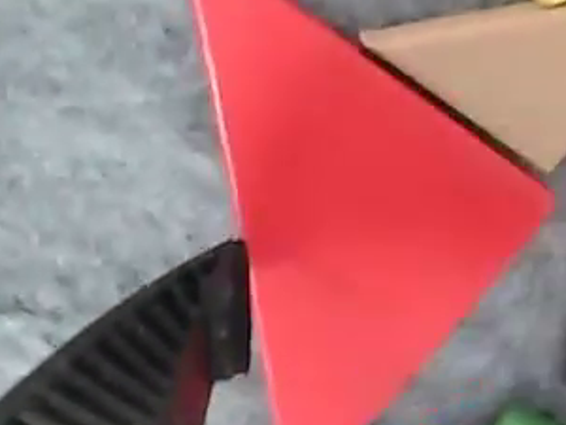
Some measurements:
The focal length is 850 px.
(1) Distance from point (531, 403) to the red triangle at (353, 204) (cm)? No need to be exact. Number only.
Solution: 5
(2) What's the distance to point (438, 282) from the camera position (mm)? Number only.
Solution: 136
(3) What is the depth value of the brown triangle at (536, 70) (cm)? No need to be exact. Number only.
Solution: 12
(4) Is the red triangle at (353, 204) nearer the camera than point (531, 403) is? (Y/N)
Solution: Y
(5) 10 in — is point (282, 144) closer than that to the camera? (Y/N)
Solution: Y
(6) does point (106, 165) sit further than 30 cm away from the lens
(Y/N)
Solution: N
